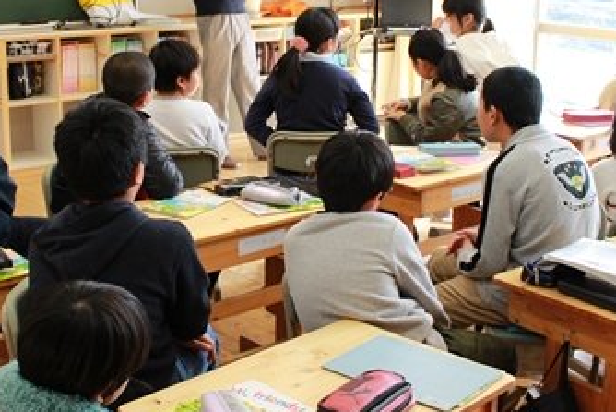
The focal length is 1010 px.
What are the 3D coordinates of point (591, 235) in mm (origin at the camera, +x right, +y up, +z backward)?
(861, -88, -3105)

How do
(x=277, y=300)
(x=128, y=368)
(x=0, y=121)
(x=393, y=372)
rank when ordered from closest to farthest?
(x=128, y=368)
(x=393, y=372)
(x=277, y=300)
(x=0, y=121)

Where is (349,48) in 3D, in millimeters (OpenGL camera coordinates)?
(331, 1254, -8010)

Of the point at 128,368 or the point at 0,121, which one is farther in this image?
the point at 0,121

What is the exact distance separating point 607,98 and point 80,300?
4.04 metres

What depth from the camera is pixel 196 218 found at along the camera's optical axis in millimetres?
3176

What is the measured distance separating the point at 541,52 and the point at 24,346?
7.23 metres

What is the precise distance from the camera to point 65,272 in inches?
88.7

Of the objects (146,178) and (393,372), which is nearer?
(393,372)

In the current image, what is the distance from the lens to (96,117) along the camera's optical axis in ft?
7.52

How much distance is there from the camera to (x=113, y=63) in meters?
3.61

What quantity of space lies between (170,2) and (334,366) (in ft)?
18.8

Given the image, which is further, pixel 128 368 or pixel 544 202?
pixel 544 202

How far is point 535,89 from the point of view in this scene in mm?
3040

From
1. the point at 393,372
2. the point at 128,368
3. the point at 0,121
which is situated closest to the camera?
the point at 128,368

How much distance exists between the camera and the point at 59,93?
662cm

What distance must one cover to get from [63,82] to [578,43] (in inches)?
160

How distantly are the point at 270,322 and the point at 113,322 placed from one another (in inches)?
104

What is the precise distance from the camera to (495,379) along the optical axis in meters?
2.17

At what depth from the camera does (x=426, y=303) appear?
8.42ft

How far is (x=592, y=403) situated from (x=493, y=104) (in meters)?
0.92

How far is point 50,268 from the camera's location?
227cm

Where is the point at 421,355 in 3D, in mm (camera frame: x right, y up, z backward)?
(250, -329, -2255)
